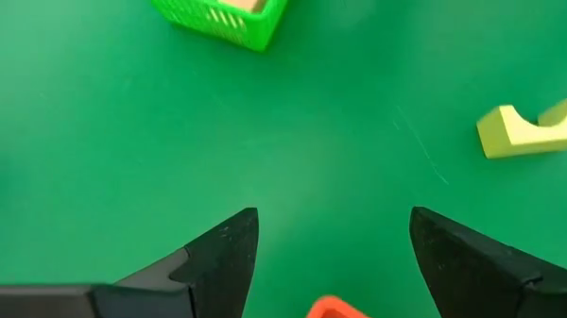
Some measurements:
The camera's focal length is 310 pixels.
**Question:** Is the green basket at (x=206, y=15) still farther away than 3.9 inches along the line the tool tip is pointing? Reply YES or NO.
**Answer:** YES

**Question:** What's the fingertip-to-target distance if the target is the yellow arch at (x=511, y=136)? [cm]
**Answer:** 17.1 centimetres

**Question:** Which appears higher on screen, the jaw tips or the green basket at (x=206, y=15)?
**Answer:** the green basket at (x=206, y=15)

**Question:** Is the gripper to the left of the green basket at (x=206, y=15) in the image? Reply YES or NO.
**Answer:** NO

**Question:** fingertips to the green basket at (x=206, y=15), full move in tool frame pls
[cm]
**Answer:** left by 8.3 centimetres; up by 8.8 centimetres; forward by 15.3 centimetres

